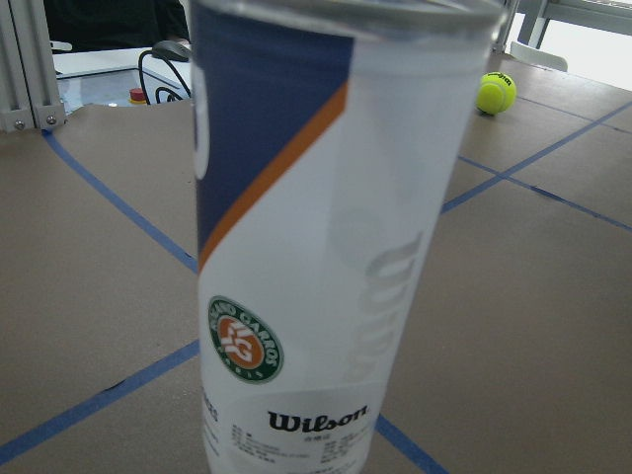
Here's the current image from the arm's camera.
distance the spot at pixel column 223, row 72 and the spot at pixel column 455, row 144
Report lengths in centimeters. ~5.8 cm.
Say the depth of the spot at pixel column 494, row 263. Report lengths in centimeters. ~40.2 cm.
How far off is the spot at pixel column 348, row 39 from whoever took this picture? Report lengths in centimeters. ~8.6 cm.
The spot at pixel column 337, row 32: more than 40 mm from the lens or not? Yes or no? Yes.
